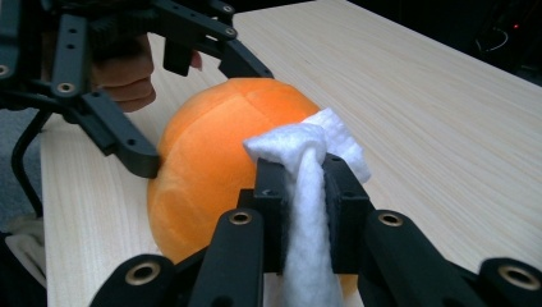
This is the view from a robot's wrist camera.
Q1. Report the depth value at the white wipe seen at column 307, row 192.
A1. Looks like 8.5 cm.

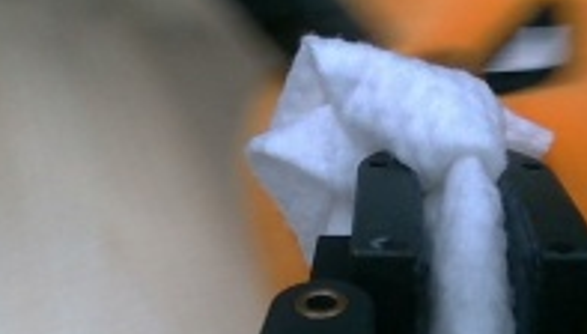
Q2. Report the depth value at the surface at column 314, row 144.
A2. Looks like 10.7 cm.

